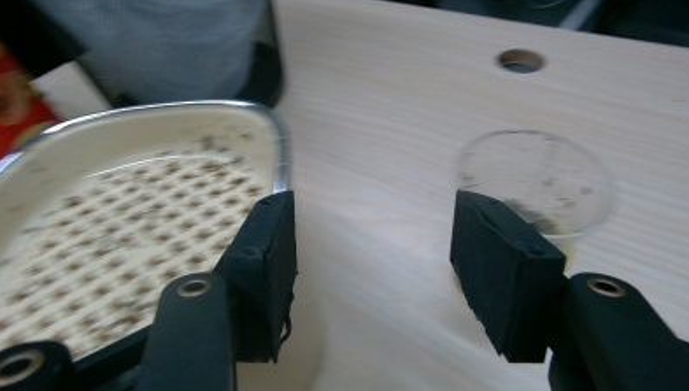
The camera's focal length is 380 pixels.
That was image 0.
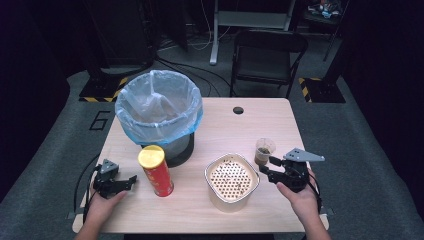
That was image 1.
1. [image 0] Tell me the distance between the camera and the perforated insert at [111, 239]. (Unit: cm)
17.2 centimeters
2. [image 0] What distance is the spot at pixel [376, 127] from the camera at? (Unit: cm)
36.3 centimeters
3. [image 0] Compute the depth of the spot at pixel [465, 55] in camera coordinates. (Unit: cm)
42.9 centimeters
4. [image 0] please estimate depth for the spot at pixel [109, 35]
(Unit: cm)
28.9 centimeters
